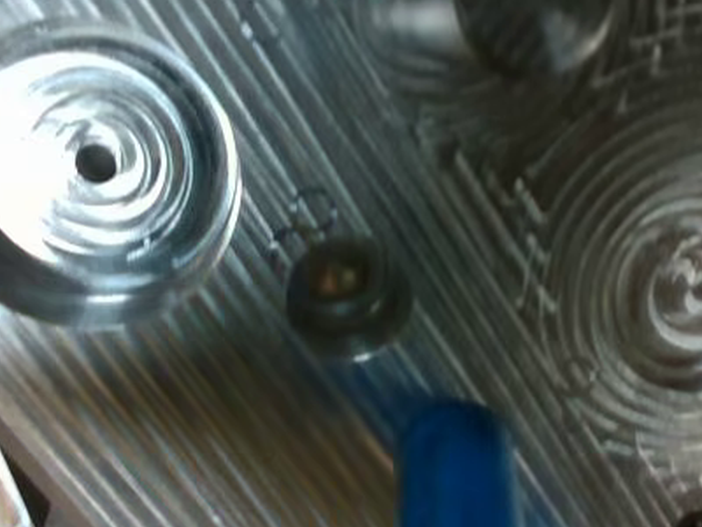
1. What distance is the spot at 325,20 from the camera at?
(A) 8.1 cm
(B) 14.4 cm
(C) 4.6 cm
B
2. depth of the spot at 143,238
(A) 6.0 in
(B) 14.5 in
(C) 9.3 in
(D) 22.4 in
A
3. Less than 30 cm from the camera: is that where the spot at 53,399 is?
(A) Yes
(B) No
A
